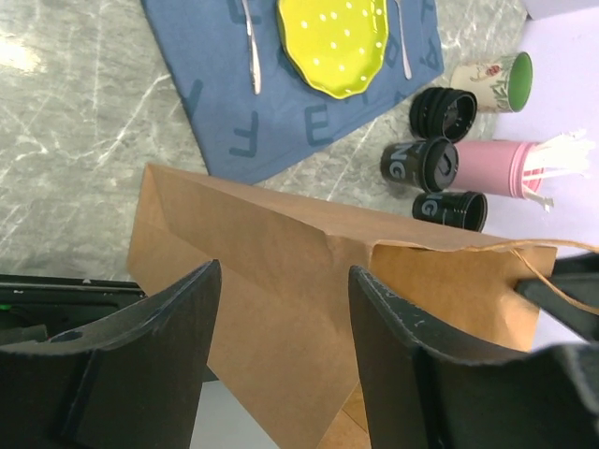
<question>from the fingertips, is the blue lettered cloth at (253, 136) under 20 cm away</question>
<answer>No.</answer>
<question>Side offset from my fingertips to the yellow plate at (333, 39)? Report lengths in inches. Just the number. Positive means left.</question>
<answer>-1.9</answer>
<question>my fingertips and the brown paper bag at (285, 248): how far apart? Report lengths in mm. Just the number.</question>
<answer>56</answer>
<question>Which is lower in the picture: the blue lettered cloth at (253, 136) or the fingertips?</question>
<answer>The fingertips.</answer>
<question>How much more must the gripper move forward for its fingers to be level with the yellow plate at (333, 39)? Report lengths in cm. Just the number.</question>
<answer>43.1</answer>
